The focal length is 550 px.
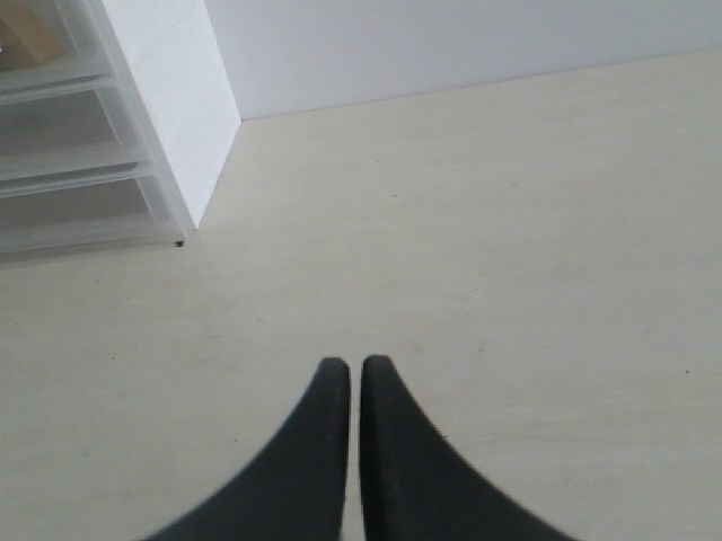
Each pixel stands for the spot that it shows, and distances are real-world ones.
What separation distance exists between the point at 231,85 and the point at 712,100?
0.49m

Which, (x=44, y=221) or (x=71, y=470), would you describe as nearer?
(x=71, y=470)

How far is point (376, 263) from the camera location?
41.4cm

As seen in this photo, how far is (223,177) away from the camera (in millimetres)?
564

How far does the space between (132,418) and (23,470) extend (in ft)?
0.21

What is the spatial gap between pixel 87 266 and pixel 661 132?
1.674 ft

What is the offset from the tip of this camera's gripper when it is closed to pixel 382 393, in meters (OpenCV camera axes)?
(0.005, -0.006, -0.022)

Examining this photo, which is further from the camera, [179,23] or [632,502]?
[179,23]

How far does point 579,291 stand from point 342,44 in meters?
0.39

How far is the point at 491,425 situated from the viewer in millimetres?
292

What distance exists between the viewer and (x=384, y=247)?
42.9cm

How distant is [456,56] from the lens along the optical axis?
615 mm

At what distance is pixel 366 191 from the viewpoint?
1.635ft

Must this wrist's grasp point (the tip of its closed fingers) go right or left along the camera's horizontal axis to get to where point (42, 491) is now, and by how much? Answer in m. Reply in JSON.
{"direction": "left", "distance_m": 0.172}

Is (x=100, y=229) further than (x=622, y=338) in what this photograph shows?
Yes

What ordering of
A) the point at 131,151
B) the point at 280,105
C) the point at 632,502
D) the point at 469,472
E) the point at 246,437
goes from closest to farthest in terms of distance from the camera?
the point at 469,472 < the point at 632,502 < the point at 246,437 < the point at 131,151 < the point at 280,105

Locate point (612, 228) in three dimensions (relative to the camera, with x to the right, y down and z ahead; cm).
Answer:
(18.1, -1.4, 40.1)

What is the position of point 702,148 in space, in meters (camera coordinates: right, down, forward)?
(0.283, -0.082, 0.463)

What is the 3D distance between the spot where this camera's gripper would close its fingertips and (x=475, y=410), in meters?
0.20

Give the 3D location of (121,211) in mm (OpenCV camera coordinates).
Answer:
(-198, -31, 467)

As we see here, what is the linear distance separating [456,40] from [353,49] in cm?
11.1

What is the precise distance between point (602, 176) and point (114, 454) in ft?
1.32

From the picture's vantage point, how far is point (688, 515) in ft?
0.79

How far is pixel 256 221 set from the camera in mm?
488

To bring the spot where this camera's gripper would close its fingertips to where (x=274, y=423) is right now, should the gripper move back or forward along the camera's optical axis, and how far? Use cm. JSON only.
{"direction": "forward", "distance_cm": 19.6}

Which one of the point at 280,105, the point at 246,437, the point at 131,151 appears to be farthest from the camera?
the point at 280,105

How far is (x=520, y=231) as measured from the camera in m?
0.41
